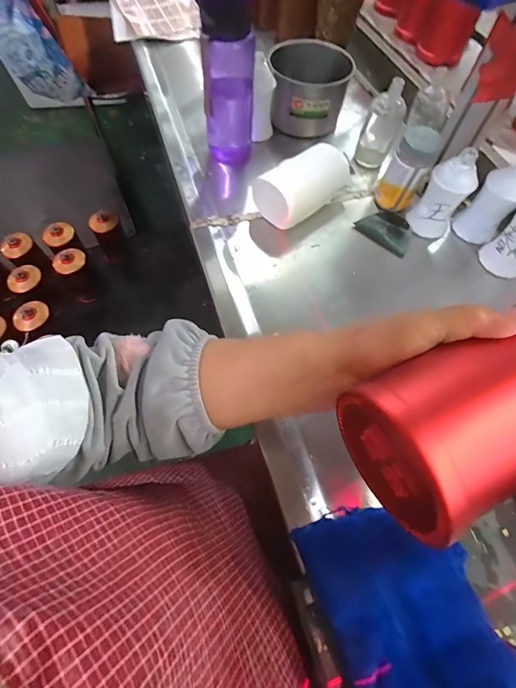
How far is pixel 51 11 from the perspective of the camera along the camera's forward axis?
3.829ft

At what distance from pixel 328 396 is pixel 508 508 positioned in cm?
23.8

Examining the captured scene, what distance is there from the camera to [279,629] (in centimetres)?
30.8

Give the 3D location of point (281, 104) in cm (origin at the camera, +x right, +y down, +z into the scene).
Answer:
(3.6, -38.8, 54.4)

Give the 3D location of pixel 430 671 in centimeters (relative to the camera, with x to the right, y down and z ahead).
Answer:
(11.9, 22.5, 27.0)

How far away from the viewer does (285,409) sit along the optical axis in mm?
273

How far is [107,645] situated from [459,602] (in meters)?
0.266

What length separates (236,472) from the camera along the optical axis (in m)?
0.437

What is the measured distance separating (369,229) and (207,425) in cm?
38.1

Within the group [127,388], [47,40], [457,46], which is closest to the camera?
[127,388]

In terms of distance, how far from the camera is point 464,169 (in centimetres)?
43.8

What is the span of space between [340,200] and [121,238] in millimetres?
898

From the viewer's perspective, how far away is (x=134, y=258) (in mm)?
1214

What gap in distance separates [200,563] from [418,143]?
514 mm

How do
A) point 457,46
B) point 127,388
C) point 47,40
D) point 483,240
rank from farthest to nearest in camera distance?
1. point 47,40
2. point 457,46
3. point 483,240
4. point 127,388

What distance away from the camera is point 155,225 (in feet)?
4.143

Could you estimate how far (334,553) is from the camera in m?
0.311

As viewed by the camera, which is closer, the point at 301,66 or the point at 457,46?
the point at 301,66

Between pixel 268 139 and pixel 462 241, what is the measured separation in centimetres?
35.8

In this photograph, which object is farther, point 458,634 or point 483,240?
point 483,240

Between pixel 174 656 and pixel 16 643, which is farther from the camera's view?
pixel 174 656

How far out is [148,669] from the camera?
16.8cm

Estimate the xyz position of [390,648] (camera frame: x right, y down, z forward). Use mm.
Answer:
(95, 217, 277)
